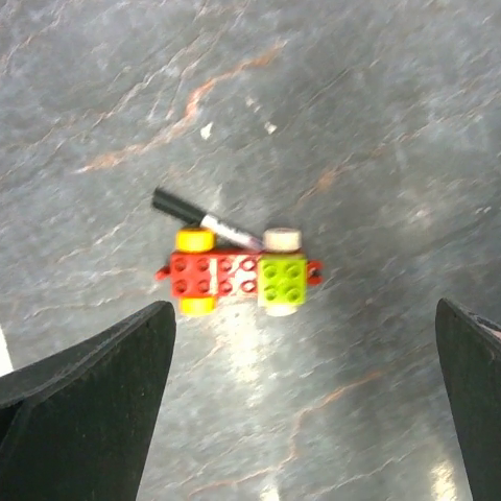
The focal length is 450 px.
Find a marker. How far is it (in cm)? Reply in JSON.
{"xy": [167, 203], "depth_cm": 33.3}
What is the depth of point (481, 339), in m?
0.106
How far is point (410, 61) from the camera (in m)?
0.339
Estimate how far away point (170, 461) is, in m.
0.380
